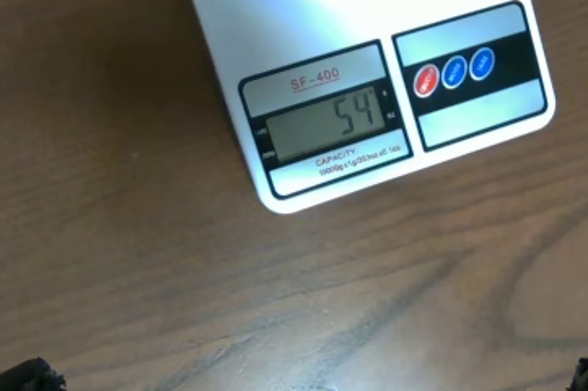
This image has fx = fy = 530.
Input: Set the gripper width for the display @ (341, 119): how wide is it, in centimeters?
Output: 1.9 cm
